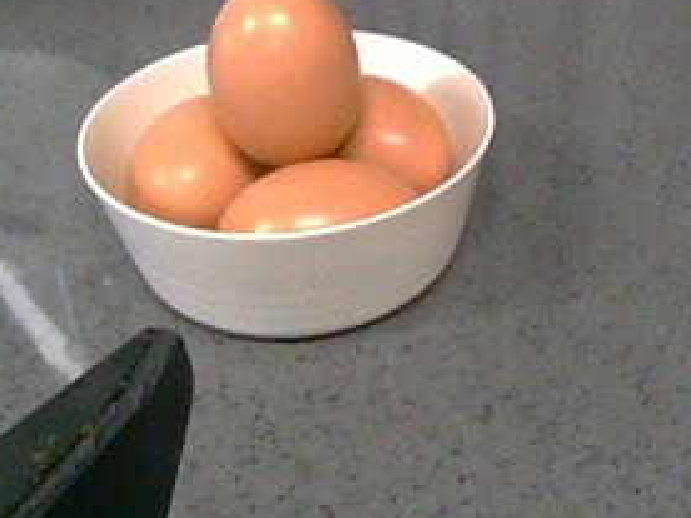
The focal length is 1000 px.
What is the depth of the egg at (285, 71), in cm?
27.3
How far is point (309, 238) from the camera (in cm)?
24.4
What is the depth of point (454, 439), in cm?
25.0
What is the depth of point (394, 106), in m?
0.31
